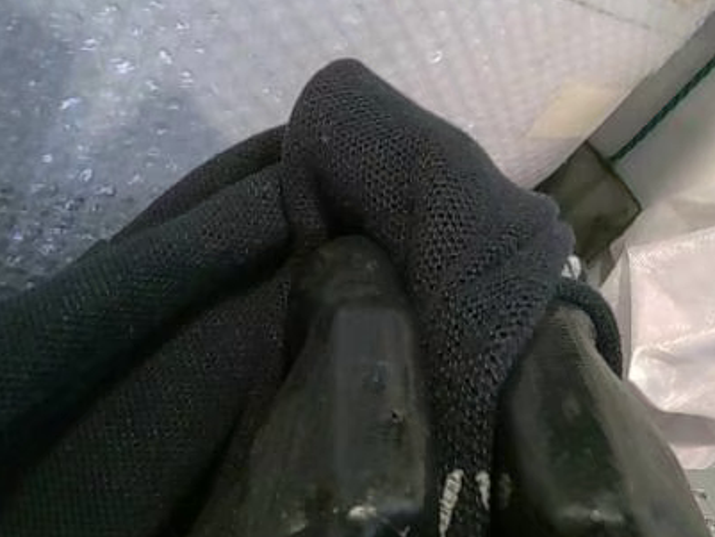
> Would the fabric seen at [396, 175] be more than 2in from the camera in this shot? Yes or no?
yes
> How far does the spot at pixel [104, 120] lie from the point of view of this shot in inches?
7.6
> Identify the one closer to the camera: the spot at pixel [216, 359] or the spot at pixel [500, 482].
spot at pixel [500, 482]
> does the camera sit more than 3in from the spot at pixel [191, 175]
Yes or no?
yes
